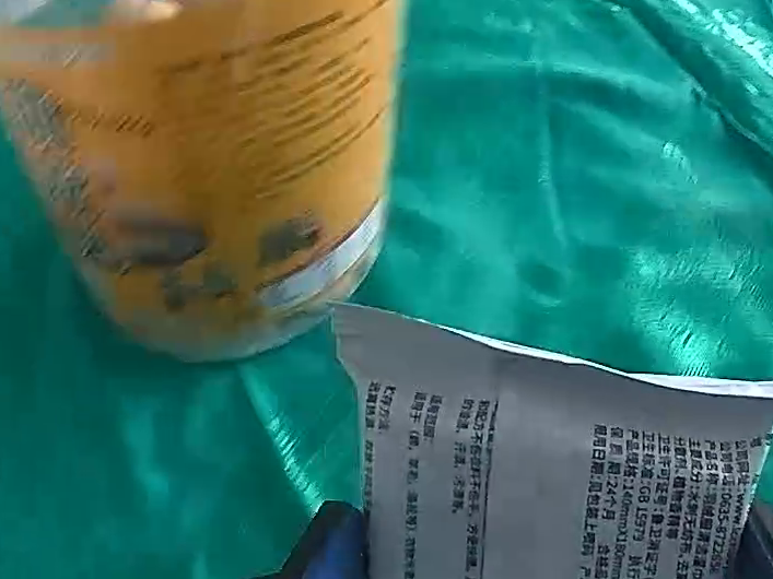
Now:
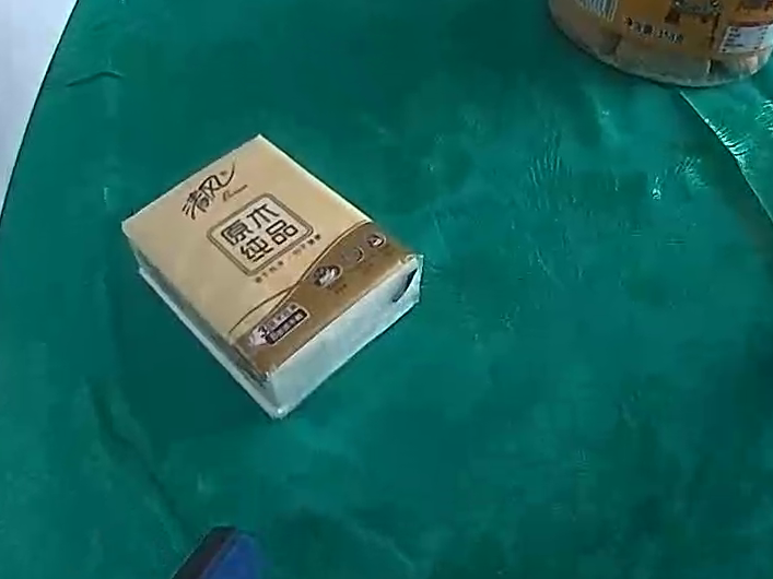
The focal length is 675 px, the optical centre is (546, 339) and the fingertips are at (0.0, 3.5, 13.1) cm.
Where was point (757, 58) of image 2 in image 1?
[347, 279]
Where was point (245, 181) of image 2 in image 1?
out of view
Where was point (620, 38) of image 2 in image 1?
[143, 331]
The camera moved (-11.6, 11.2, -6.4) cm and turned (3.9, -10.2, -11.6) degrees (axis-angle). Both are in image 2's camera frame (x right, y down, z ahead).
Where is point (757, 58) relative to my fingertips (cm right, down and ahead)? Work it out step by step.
In image 1: (347, 279)
Lens distortion: too large to triangulate
Depth ≈ 27.0 cm
Right of the camera ≈ 9.3 cm
Down from the camera ≈ -12.5 cm
Offset = (right, down, depth) − fingertips = (9.3, -12.5, 27.0) − (0.0, 3.5, 13.1) = (9.3, -16.0, 13.9) cm
If I closed now, would that point be between the fingertips? no
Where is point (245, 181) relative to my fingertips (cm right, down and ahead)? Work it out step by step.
In image 1: out of view, so can't triangulate
Depth ≈ 17.7 cm
Right of the camera ≈ -8.7 cm
Down from the camera ≈ -4.6 cm
Offset = (right, down, depth) − fingertips = (-8.7, -4.6, 17.7) − (0.0, 3.5, 13.1) = (-8.7, -8.1, 4.6) cm
If I closed now, would that point be between the fingertips? no
